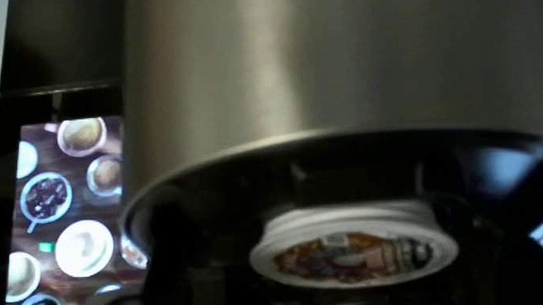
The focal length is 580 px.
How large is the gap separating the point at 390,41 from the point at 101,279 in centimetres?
15.5

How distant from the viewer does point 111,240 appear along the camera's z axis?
0.733 ft

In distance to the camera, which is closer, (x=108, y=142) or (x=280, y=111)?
(x=280, y=111)

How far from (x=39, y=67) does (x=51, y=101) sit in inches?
0.72

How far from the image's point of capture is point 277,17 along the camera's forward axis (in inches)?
4.47

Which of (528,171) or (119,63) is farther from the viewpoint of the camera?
(119,63)

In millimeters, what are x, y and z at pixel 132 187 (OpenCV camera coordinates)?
(-31, 8, 126)

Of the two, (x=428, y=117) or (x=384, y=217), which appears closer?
(x=428, y=117)

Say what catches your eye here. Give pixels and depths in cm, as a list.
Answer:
- white coffee pod (353, 253): 14.8 cm

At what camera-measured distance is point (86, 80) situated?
0.823 feet

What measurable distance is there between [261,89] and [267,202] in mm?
35

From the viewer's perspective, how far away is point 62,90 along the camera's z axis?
250mm

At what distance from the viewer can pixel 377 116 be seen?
103 millimetres

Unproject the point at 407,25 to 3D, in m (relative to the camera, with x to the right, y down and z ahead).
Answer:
(0.024, -0.023, 0.110)

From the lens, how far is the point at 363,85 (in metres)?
0.105

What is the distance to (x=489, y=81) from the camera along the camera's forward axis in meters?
0.108

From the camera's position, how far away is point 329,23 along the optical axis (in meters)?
0.111

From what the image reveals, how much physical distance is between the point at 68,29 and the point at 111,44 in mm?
22
